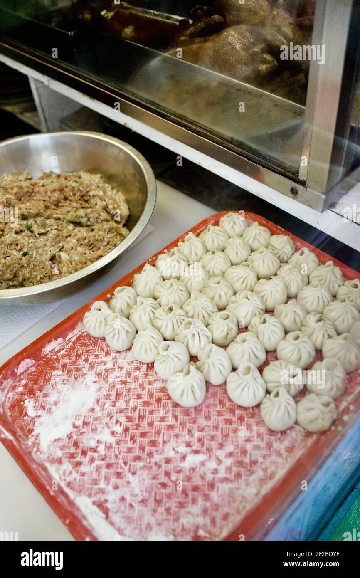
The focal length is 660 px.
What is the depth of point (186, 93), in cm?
79.5
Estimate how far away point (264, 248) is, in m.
0.789
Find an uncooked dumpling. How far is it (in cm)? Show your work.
Location: (187, 386)
Edges: (186, 407), (188, 364)
Span in pixels = √((188 - 186)² + (407 - 364)²) = 43 px
Real span ≈ 4.3 cm
Depth = focal length × real span / span in pixels = 660 × 4.3 / 43 = 66.0 cm
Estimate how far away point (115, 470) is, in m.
0.623
